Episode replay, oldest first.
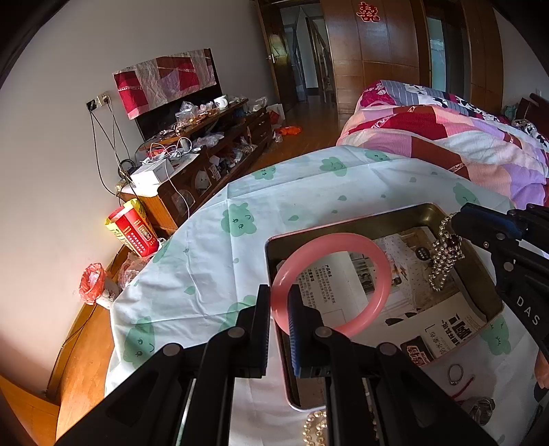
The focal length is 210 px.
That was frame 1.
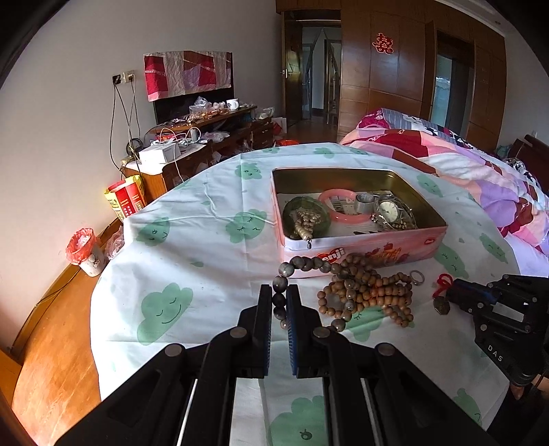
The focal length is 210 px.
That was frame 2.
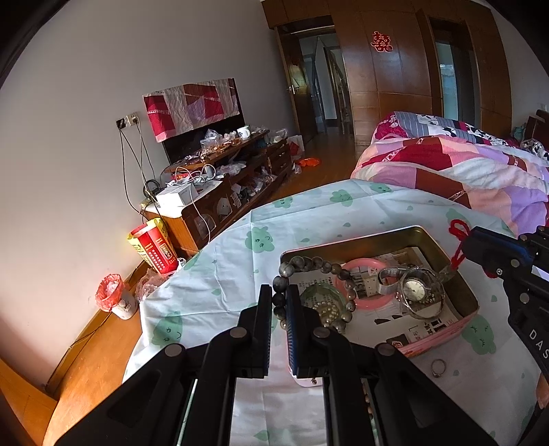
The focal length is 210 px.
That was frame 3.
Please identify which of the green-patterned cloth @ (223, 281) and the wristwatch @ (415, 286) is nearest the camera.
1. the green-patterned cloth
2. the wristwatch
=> 2
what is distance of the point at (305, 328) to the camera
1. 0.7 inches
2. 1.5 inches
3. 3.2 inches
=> 3
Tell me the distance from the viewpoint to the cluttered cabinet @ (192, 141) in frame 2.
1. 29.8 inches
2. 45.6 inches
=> 2
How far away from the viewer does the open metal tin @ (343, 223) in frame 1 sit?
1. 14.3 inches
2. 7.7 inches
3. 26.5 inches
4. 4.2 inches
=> 2
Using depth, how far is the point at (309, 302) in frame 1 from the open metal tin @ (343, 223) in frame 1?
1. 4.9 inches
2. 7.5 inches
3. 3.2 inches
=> 3
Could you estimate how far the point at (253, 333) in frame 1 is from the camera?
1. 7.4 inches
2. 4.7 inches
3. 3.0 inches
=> 3
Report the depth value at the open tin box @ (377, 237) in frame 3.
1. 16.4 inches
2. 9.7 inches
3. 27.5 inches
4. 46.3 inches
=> 2
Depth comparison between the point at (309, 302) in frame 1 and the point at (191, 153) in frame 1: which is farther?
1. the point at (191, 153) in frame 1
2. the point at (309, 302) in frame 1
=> 1
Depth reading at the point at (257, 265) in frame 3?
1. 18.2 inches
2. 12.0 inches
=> 2
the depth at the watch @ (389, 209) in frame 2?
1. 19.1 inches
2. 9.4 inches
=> 2
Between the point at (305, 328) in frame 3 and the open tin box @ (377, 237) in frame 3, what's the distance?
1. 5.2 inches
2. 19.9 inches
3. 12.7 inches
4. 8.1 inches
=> 4
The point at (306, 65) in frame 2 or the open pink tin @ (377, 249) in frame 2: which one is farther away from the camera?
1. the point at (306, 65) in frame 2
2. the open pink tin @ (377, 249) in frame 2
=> 1
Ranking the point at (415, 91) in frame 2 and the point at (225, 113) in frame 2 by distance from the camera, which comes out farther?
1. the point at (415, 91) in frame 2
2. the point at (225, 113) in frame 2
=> 1
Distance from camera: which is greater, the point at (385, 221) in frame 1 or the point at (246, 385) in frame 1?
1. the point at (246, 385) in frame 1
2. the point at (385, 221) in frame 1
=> 2
